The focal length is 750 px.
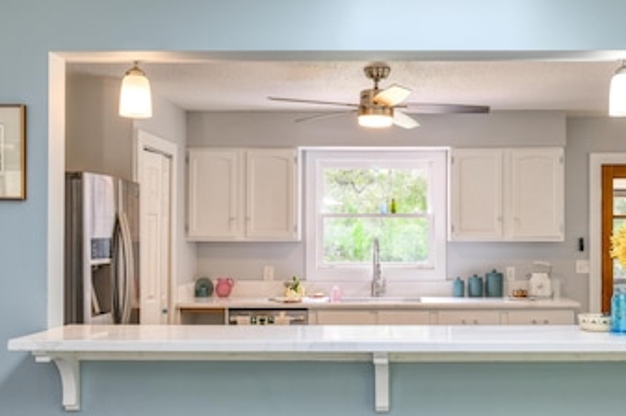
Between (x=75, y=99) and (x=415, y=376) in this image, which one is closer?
(x=415, y=376)

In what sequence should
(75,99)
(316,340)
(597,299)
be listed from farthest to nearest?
1. (597,299)
2. (75,99)
3. (316,340)

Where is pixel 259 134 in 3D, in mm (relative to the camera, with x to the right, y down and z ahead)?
(-412, -578, 6118)

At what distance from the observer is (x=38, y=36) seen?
2775 millimetres

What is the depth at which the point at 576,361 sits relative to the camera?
2.45m

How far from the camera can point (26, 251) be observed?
9.02 feet

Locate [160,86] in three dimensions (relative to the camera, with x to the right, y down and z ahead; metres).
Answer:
(-0.97, -0.79, 5.13)

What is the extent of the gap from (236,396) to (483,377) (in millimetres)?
854

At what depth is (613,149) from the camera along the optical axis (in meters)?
6.07

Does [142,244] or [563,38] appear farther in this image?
[142,244]

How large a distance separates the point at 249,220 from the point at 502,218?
2.00m

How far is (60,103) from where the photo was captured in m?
2.83

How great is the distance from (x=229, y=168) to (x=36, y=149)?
131 inches

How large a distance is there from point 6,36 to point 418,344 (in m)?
1.78

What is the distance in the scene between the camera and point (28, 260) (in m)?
2.75

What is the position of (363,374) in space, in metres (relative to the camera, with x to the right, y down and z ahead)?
(0.17, 0.57, 2.56)

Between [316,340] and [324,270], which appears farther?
[324,270]

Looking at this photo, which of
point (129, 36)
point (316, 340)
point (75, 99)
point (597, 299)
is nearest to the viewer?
point (316, 340)

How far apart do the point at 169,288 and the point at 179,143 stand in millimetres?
1106

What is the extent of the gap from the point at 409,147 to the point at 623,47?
11.7ft

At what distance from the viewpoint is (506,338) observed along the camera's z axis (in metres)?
2.26

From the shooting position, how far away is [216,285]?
6.09 metres

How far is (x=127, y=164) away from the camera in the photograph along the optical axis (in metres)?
4.84
